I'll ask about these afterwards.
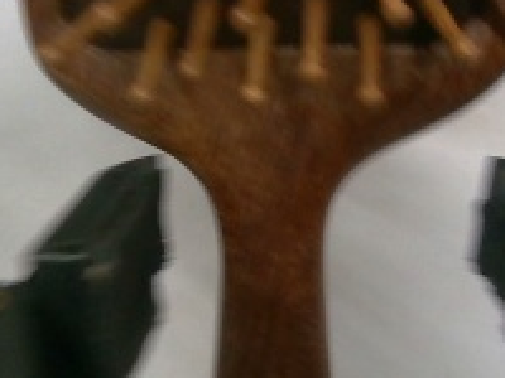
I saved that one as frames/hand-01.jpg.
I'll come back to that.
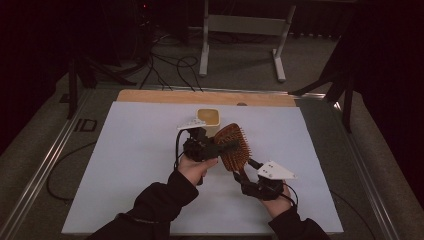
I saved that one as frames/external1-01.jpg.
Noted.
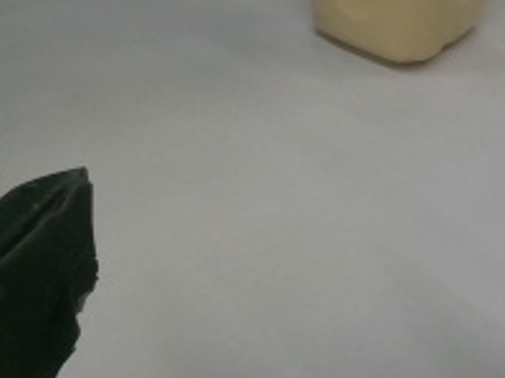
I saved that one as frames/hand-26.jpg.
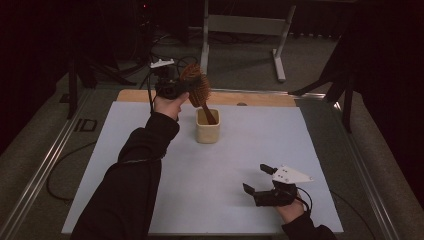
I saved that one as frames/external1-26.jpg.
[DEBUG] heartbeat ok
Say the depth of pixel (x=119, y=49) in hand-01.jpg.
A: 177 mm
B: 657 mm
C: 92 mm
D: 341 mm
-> C
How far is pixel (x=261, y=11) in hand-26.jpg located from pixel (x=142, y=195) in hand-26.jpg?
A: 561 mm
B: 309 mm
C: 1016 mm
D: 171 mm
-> D
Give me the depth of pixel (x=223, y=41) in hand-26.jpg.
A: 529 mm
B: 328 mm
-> B
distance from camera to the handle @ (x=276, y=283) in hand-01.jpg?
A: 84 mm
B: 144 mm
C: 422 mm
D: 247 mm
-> A
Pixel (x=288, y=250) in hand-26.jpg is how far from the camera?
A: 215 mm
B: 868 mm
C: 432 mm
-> A
